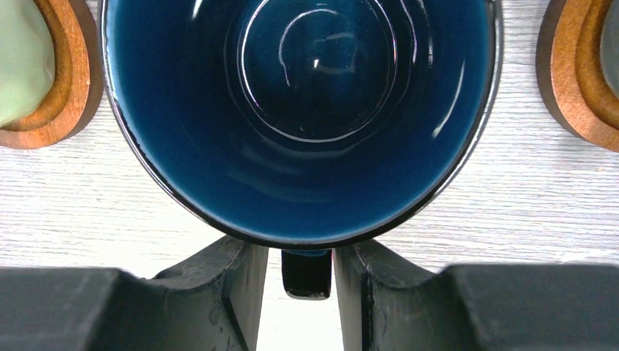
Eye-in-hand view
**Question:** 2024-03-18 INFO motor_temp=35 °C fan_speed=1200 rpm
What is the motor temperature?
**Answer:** The motor temperature is 35 °C.

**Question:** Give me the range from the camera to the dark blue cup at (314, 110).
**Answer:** 148 millimetres

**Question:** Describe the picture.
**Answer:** A gripper's two dark fingers are on either side of the handle of a glossy dark blue cup on a pale wood-grain surface, with round wooden pieces partly visible at both sides.

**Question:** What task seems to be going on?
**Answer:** Grasping a cup by its handle

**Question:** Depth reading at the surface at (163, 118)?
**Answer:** 90 millimetres

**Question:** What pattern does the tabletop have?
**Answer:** Pale wood grain

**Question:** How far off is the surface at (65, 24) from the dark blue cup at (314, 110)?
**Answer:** 126 millimetres

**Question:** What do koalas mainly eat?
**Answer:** Eucalyptus leaves

